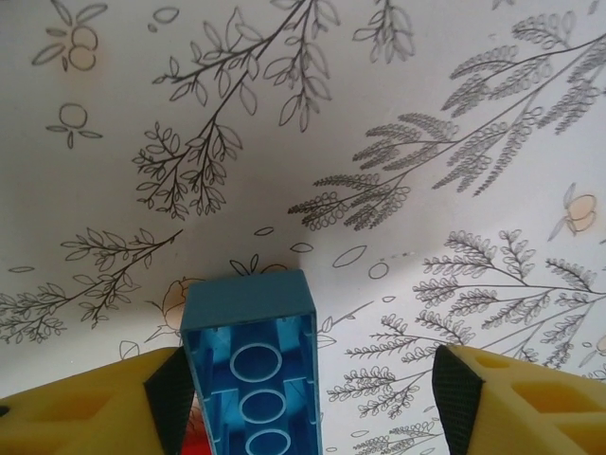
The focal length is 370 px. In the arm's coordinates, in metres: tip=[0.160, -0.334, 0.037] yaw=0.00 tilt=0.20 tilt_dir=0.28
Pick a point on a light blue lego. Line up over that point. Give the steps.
Light blue lego: pixel (251, 365)
Where the gripper would land: (312, 361)
Offset right in the image: about -0.015 m
Offset up in the image: about -0.001 m
Image right, in the arm's axes = (cos(yaw), sin(yaw)) = (cos(0.00), sin(0.00)) = (1.000, 0.000)
Image up, in the arm's axes = (-sin(yaw), cos(yaw)) = (0.000, 1.000)
Move = offset right * image right + offset up * image up = -0.015 * (1.000, 0.000) + (-0.001) * (0.000, 1.000) = (-0.015, -0.001) m
New position = tip + move = (0.160, -0.334) + (-0.015, -0.001) = (0.145, -0.335) m
Distance to move = sqrt((-0.015)^2 + (-0.001)^2) = 0.015 m
Lined up already (within 0.02 m)? 0.015 < 0.02, so yes
